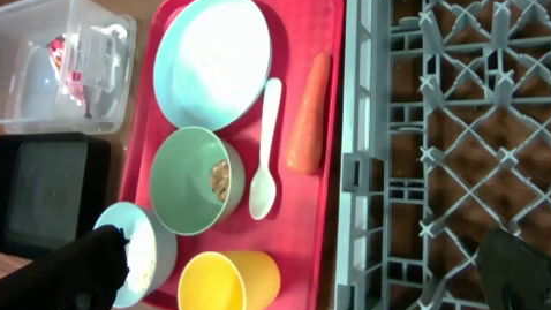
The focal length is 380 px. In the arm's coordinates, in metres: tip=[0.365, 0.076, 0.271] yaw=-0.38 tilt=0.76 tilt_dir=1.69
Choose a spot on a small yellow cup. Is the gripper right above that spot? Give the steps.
Small yellow cup: at (233, 293)
Spot straight below the gripper: (427, 208)
Error right in the picture ~ -0.189 m
Error up in the picture ~ -0.085 m
Picture right, in the arm's axes = (cos(yaw), sin(yaw)) = (cos(-0.38), sin(-0.38)) = (0.929, -0.371)
Picture up, in the arm's axes = (-sin(yaw), cos(yaw)) = (0.371, 0.929)
Move = error right * picture right + error up * picture up = -0.189 * (0.929, -0.371) + (-0.085) * (0.371, 0.929) = (-0.207, -0.009) m
Goal = tip + move = (0.365, 0.076) + (-0.207, -0.009) = (0.158, 0.067) m
Length of the move = sqrt((-0.207)**2 + (-0.009)**2) = 0.207 m
Lined up (within 0.02 m)? 0.207 >= 0.02, so no
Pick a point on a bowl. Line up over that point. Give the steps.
Bowl: at (190, 208)
Spot straight below the gripper: (427, 208)
Error right in the picture ~ -0.269 m
Error up in the picture ~ -0.005 m
Picture right, in the arm's axes = (cos(yaw), sin(yaw)) = (cos(-0.38), sin(-0.38)) = (0.929, -0.371)
Picture up, in the arm's axes = (-sin(yaw), cos(yaw)) = (0.371, 0.929)
Move = error right * picture right + error up * picture up = -0.269 * (0.929, -0.371) + (-0.005) * (0.371, 0.929) = (-0.252, 0.095) m
Goal = tip + move = (0.365, 0.076) + (-0.252, 0.095) = (0.113, 0.171) m
Length of the move = sqrt((-0.252)**2 + 0.095**2) = 0.269 m
Lined up before moving (within 0.02 m)? 0.269 >= 0.02, so no
